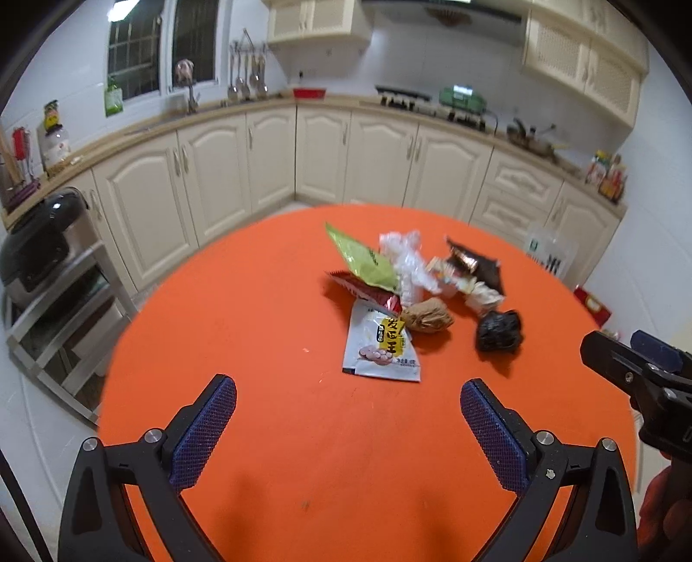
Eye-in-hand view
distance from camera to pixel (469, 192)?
The distance between the lens and pixel (469, 192) is 142 centimetres.
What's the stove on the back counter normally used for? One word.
Cooking
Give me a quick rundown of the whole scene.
A kitchen with cream cabinets along the walls and a round orange table in the foreground. A small pile of wrappers, packets and crumpled bits sits on the table. Black gripper jaws with bluish pads reach in from the bottom, and part of another gripper shows at the right edge.
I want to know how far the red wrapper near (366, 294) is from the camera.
In camera coordinates, the red wrapper near (366, 294) has a depth of 30 centimetres.
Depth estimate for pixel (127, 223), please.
Looking through the camera, pixel (127, 223) is about 96 centimetres away.
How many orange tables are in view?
Just one
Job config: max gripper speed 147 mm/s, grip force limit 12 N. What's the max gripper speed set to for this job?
The max gripper speed is set to 147 mm/s.
